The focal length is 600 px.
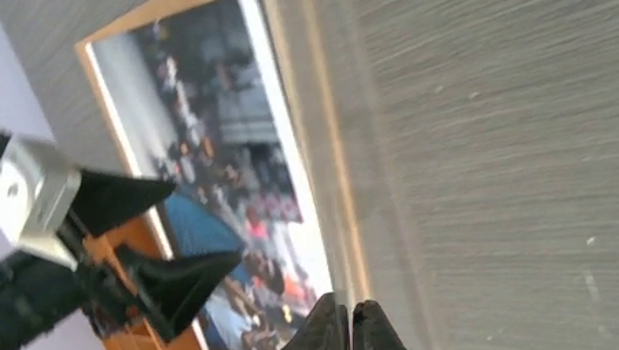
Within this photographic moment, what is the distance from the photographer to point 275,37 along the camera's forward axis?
1.293 ft

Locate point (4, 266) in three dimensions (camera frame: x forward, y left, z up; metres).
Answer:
(0.387, 0.192, -0.059)

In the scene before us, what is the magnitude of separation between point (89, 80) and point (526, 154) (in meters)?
0.50

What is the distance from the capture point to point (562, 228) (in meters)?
0.28

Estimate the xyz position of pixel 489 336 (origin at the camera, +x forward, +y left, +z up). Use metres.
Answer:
(0.343, -0.109, -0.098)

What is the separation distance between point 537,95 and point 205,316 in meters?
0.50

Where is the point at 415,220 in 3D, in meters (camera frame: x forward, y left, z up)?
(0.357, -0.065, -0.028)

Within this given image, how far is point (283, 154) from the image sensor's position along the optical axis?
43.1 centimetres

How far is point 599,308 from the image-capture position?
279 millimetres

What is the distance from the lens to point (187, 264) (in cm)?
41.3

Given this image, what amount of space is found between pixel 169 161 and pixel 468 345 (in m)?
0.34

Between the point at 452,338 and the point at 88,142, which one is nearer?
the point at 452,338

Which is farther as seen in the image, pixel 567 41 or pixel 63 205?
pixel 63 205

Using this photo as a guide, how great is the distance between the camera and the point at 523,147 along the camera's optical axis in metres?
0.28

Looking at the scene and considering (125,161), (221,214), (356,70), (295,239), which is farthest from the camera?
(125,161)

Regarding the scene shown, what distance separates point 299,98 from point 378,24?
0.297ft

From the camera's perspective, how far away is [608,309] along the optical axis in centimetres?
27.4

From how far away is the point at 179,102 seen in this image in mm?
522

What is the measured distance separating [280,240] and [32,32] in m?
0.45

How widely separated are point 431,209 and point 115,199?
0.26 m

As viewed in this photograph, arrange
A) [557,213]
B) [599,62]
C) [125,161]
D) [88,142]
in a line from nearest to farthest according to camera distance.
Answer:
[599,62]
[557,213]
[125,161]
[88,142]

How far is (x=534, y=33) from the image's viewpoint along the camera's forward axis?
0.26 m

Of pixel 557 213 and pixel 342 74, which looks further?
pixel 342 74
